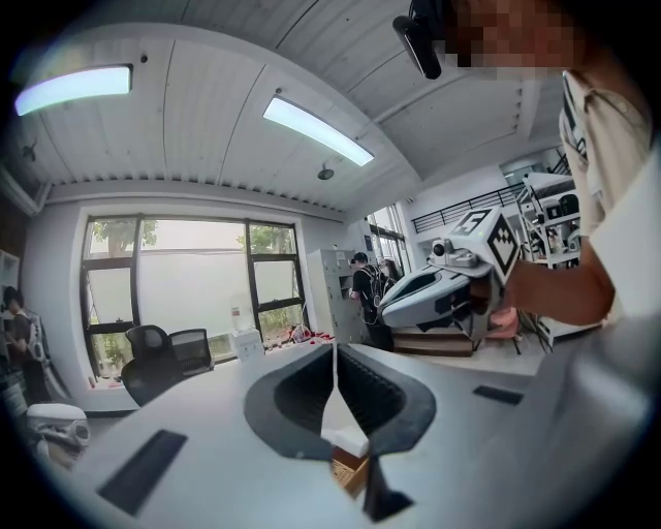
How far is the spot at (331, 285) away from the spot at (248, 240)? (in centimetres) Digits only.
171.2
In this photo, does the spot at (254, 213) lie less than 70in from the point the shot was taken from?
no
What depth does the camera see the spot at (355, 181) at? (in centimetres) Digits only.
264.5
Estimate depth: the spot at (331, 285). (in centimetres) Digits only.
270.4
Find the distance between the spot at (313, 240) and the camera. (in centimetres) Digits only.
324.1
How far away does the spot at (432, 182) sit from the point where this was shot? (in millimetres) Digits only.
2296
